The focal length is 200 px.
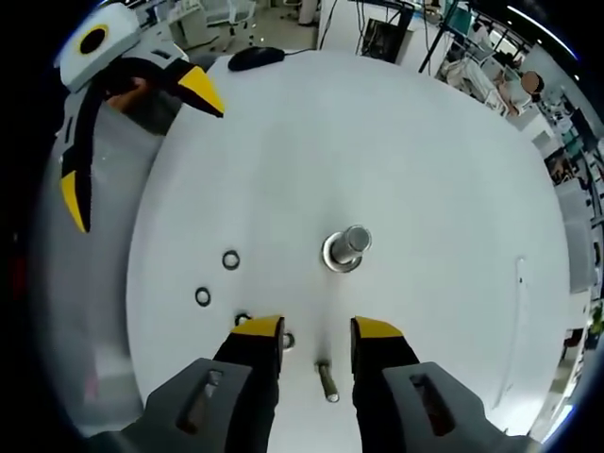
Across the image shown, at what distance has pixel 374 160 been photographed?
0.216 m

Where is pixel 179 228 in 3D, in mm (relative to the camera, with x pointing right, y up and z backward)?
(-139, 2, -184)

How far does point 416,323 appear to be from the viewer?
0.169 meters

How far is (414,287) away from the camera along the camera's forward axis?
0.587 feet

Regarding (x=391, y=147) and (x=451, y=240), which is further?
(x=391, y=147)

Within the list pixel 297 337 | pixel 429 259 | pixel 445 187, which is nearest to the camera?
pixel 297 337

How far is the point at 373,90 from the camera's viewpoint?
261 millimetres

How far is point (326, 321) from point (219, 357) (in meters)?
0.119

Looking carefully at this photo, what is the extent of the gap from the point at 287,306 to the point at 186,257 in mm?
114

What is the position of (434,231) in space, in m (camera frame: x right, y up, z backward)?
(0.143, -0.001, -0.197)

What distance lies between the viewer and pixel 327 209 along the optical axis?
19.6 cm

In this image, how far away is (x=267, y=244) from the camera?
0.184m

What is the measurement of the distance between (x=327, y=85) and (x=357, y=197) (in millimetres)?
205

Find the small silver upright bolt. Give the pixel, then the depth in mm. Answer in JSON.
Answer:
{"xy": [326, 380], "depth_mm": 122}

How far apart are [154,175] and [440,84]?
0.601m

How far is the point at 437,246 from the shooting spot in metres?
0.192

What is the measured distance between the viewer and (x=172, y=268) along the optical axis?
0.172m

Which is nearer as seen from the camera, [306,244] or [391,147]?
[306,244]
